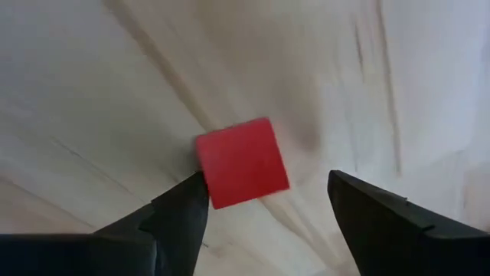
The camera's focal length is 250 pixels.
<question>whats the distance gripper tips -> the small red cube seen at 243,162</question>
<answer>1.9 cm away.</answer>
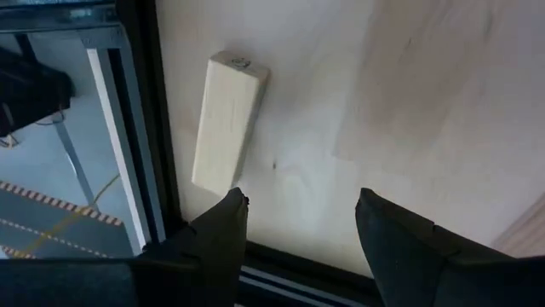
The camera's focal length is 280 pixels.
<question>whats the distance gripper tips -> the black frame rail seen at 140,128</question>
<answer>9.2 cm away.</answer>
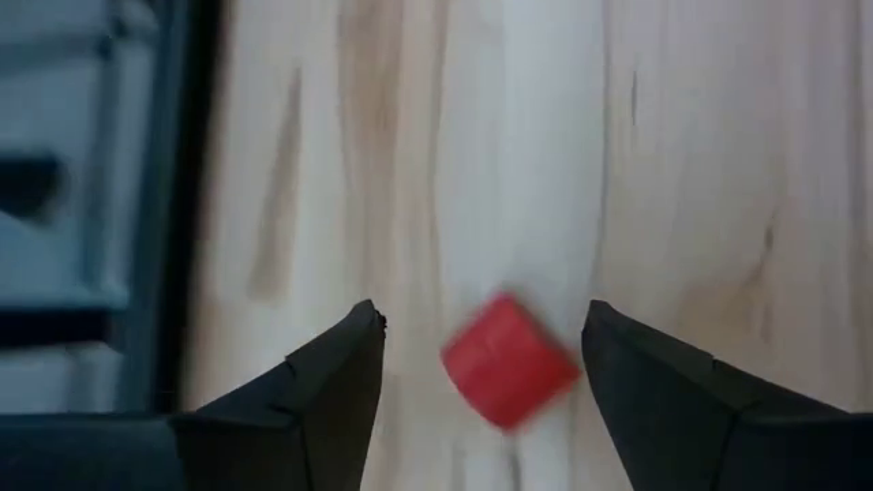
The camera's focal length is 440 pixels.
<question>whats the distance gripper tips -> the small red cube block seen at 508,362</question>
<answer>1.6 cm away.</answer>
